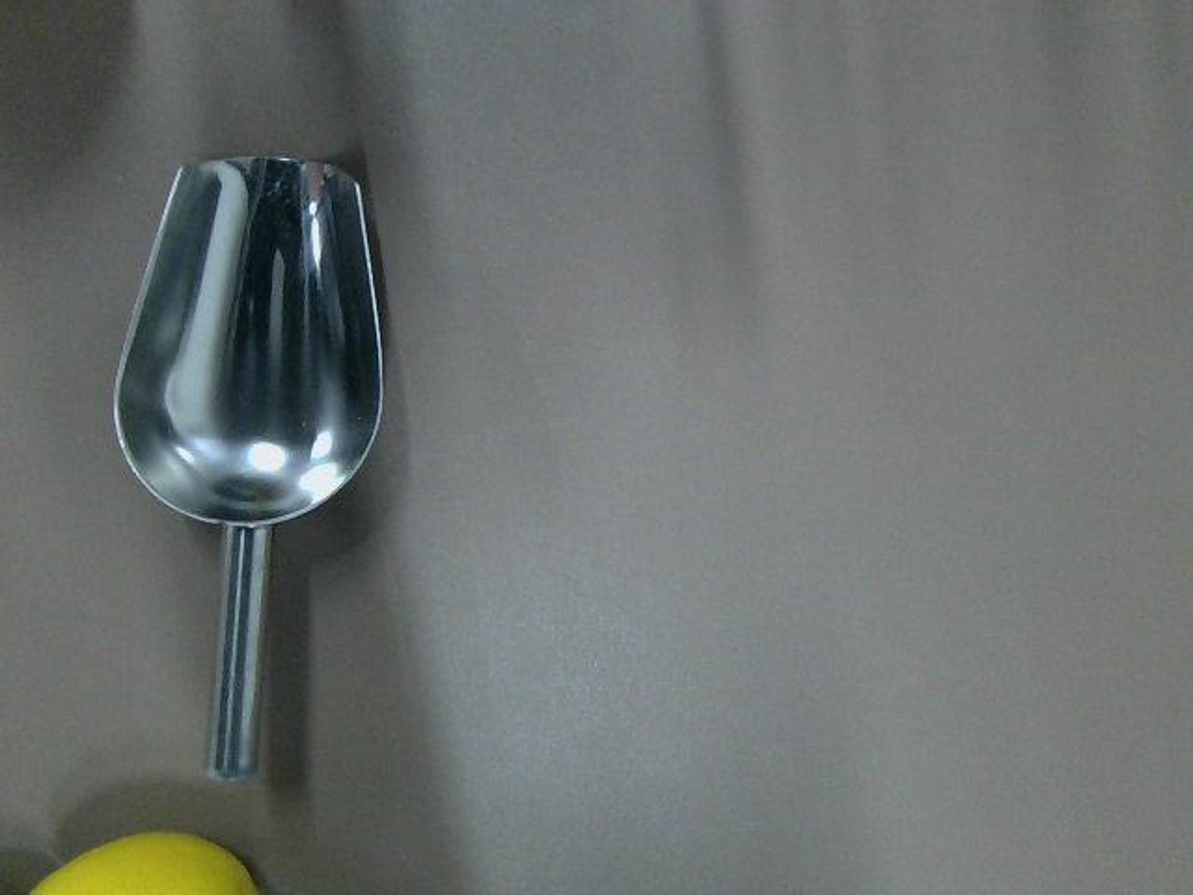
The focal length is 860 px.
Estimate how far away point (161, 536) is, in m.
0.363
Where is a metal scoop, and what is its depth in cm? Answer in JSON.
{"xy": [248, 392], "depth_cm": 33.0}
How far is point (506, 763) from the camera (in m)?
0.384
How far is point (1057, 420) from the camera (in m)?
0.386
